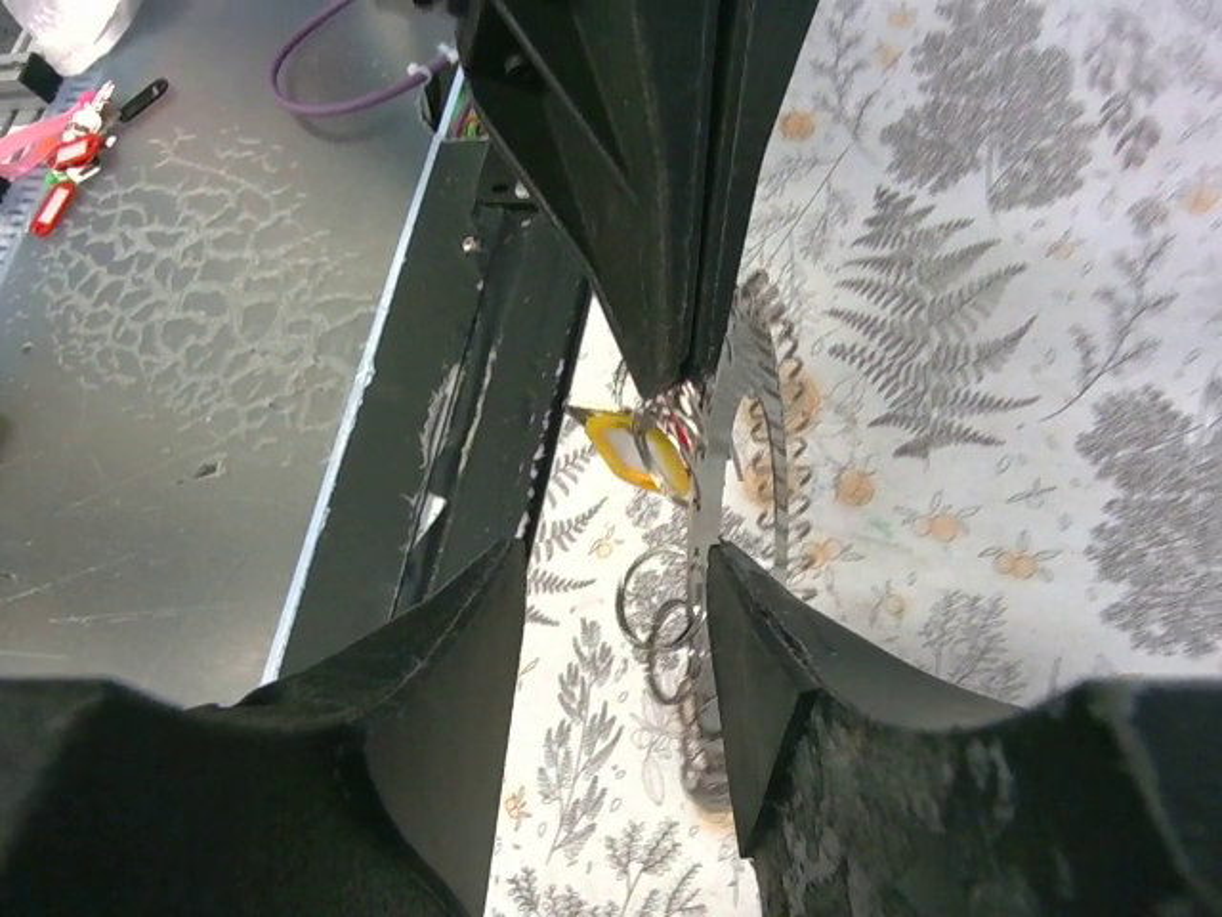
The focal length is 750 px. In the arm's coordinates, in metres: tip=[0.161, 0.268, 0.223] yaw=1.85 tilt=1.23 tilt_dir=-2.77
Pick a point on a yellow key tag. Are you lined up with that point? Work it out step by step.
Yellow key tag: pixel (663, 472)
Where the gripper would land if lowered vertically: (728, 662)
Offset right in the picture ≈ 0.009 m (as if seen from straight overhead; perspective puts the point's pixel left of the landing spot)
Offset up in the picture ≈ 0.020 m
Picture right, in the arm's axes = (cos(yaw), sin(yaw)) = (cos(1.85), sin(1.85)) = (-0.276, 0.961)
Picture up, in the arm's axes = (-sin(yaw), cos(yaw)) = (-0.961, -0.276)
Move = offset right × picture right + offset up × picture up = 0.009 × (-0.276, 0.961) + 0.020 × (-0.961, -0.276) = (-0.022, 0.003) m
Target = tip + move = (0.161, 0.268) + (-0.022, 0.003) = (0.139, 0.271) m
Distance to move = √((-0.022)² + 0.003²) = 0.022 m
Lined up (within 0.02 m)? 0.022 ≥ 0.02, so no
